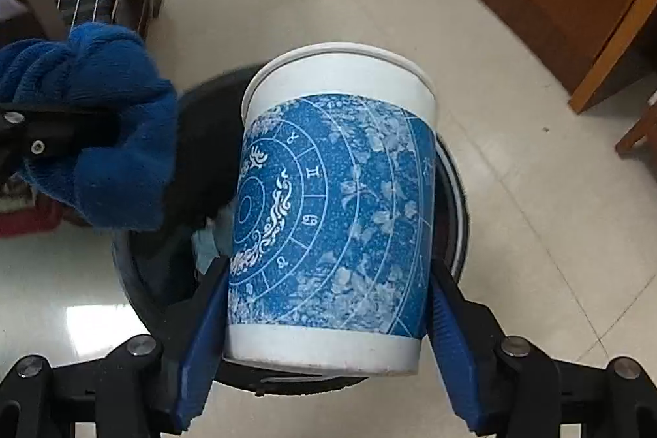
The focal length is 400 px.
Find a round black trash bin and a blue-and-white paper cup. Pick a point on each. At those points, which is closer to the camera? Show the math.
Round black trash bin: at (156, 262), depth ≈ 28.1 cm
Blue-and-white paper cup: at (334, 203), depth ≈ 9.1 cm
Compare the depths: 9.1 < 28.1
Closer to the camera: blue-and-white paper cup
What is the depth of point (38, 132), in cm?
10.2
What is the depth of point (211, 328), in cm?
8.8
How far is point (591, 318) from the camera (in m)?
0.448
